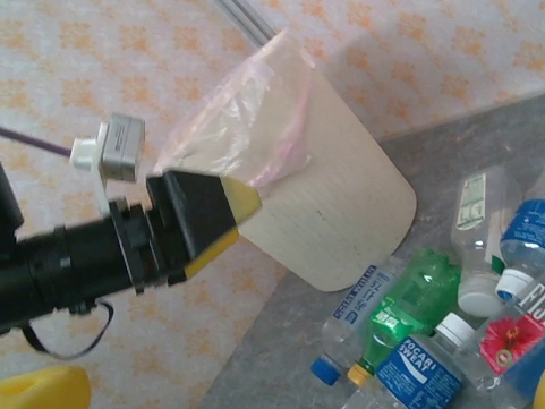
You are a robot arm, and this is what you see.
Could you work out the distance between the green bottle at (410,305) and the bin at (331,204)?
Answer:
17.5 cm
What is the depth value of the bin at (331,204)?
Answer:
55.2 cm
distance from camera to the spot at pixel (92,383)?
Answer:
73.9 cm
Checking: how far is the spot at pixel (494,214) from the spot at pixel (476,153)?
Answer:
22.0 cm
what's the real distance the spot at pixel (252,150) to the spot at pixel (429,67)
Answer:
39.9 cm
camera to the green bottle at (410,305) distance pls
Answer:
42.1 cm
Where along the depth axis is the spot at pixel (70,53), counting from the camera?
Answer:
76.4 cm
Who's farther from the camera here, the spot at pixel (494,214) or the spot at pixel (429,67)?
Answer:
the spot at pixel (429,67)
